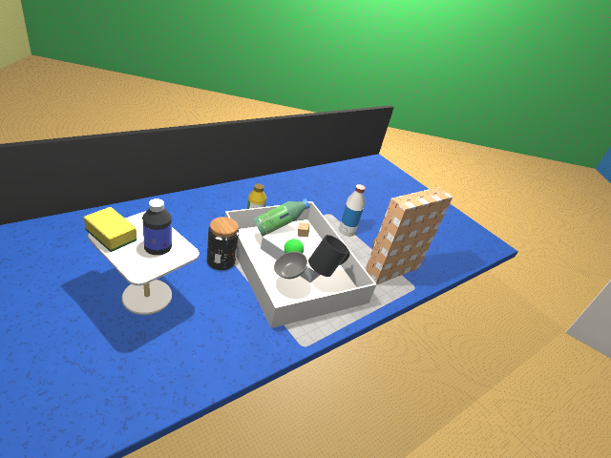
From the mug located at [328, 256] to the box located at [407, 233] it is 0.23 m.
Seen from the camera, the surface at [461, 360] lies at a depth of 1.88 m.
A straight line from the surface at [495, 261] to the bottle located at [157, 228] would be 1.13 m long.
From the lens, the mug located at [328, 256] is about 1.11 m away.
